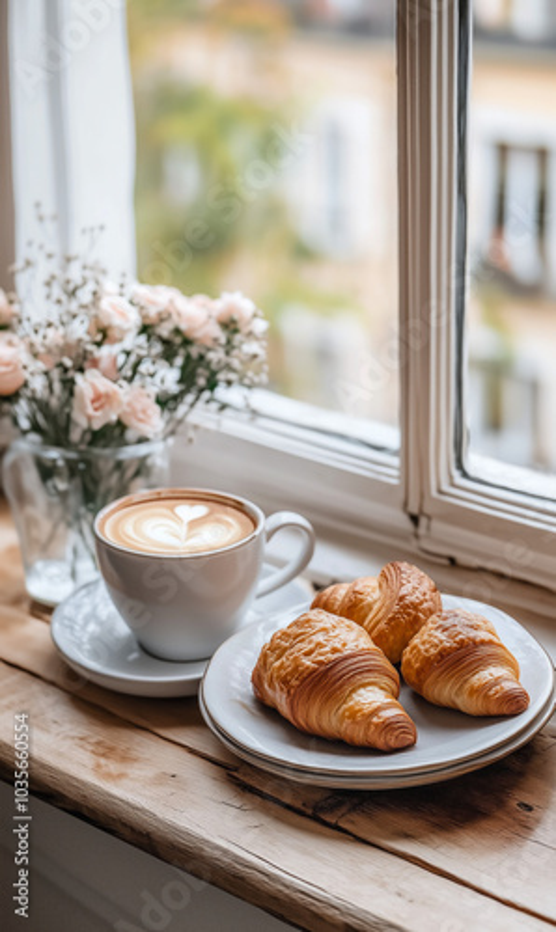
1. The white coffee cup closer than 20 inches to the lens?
No
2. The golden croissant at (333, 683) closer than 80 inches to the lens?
Yes
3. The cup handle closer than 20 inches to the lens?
No
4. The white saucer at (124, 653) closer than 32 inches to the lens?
No
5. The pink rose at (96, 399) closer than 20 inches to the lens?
No
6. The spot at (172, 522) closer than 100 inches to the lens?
Yes
